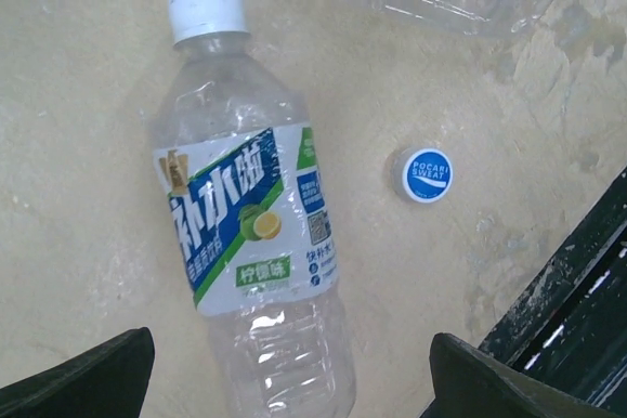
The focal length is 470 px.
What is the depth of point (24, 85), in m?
0.212
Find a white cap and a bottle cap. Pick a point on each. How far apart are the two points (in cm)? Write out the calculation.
White cap: pixel (220, 21), depth ≈ 18.1 cm
Bottle cap: pixel (423, 172), depth ≈ 24.6 cm
Offset across the image ≈ 10.5 cm
Depth offset = 24.6 - 18.1 = 6.5 cm
Total distance = √(offset across the image² + depth offset²) = √(10.5² + 6.5²) = 12.3 cm
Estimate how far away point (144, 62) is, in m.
0.220
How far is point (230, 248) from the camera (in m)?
0.186
